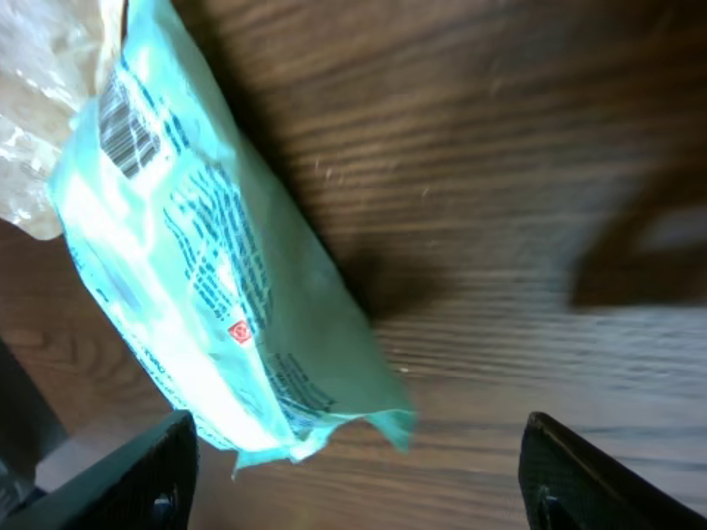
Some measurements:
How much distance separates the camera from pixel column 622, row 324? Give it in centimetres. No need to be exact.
Somewhere near 11cm.
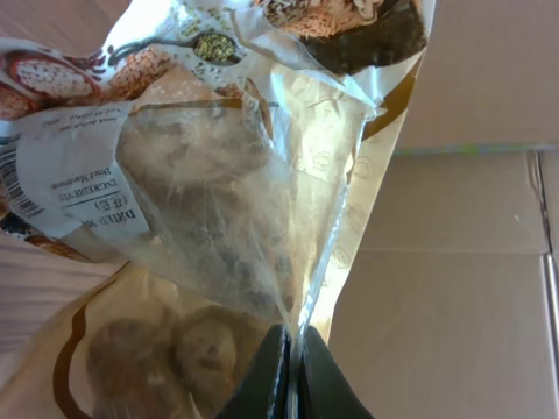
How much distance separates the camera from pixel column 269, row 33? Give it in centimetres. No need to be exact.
Somewhere near 12cm.
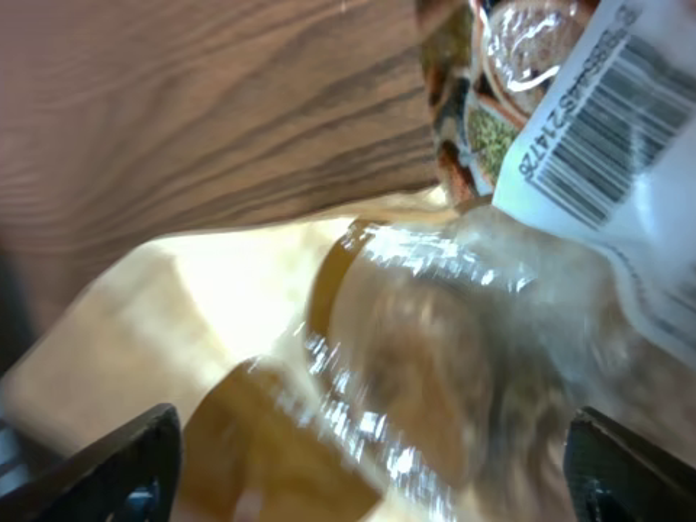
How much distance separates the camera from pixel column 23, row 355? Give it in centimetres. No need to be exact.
Somewhere near 40cm.
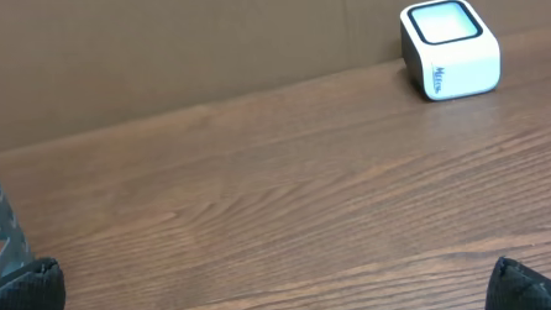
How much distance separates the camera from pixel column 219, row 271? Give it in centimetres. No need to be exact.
Somewhere near 33cm.
